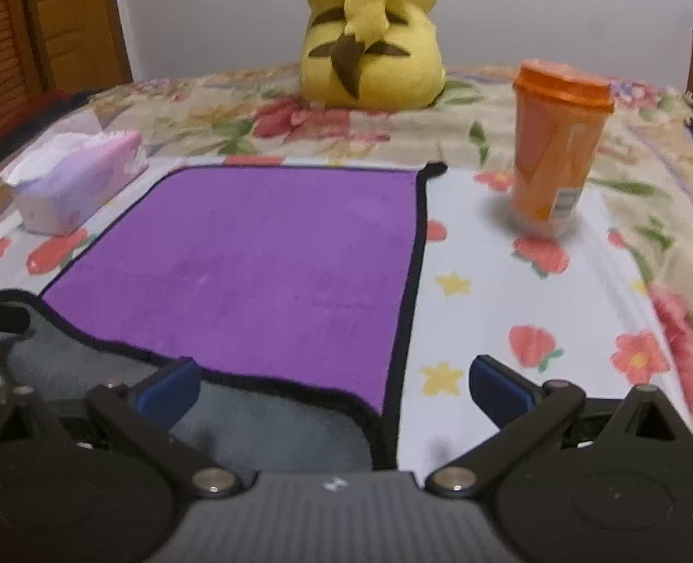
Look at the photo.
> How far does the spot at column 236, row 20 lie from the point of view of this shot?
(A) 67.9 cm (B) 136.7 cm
(B)
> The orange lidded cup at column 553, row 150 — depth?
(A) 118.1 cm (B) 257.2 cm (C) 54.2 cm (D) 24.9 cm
(D)
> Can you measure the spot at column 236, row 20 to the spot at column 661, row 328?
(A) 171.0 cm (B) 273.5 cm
(A)
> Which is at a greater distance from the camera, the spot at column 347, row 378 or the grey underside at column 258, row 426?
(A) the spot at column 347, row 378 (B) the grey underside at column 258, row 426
(A)
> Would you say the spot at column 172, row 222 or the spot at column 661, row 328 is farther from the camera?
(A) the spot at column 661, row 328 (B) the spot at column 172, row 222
(B)
